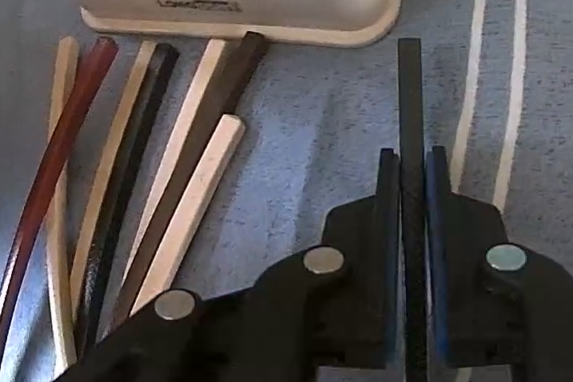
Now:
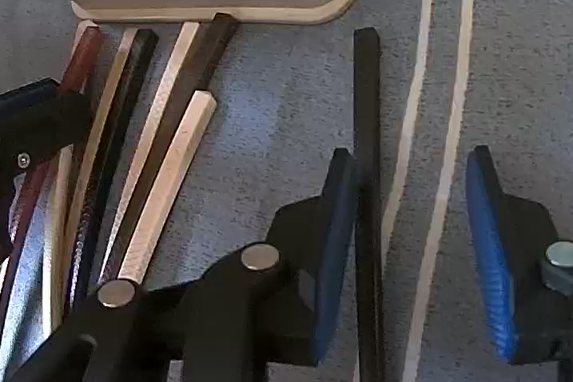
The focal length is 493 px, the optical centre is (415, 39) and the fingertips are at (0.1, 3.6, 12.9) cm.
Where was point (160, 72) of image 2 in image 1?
[182, 90]
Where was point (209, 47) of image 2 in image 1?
[238, 67]
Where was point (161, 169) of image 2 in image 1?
[184, 196]
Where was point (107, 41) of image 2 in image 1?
[121, 53]
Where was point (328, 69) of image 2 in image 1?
[368, 96]
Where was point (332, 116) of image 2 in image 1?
[373, 146]
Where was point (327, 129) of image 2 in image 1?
[367, 161]
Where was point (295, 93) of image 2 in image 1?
[333, 121]
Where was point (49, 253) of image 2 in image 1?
[55, 283]
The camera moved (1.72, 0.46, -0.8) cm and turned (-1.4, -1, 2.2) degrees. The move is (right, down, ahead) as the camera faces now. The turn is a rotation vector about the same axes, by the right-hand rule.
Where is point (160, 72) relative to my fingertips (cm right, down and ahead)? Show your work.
Same point in image 1: (182, 90)
Lens distortion: too large to triangulate
Depth by eye: about 16.1 cm
Right of the camera: about -9.2 cm
Down from the camera: about 1.2 cm
Offset = (right, down, depth) - fingertips = (-9.2, 1.2, 16.1) - (0.1, 3.6, 12.9) = (-9.3, -2.4, 3.2) cm
Between the fingers? no
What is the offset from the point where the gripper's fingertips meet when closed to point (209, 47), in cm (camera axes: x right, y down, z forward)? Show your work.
Same point in image 1: (238, 67)
Lens distortion: too large to triangulate
Depth by eye: about 15.9 cm
Right of the camera: about -7.1 cm
Down from the camera: about 0.3 cm
Offset = (right, down, depth) - fingertips = (-7.1, 0.3, 15.9) - (0.1, 3.6, 12.9) = (-7.2, -3.3, 3.0) cm
Between the fingers? no
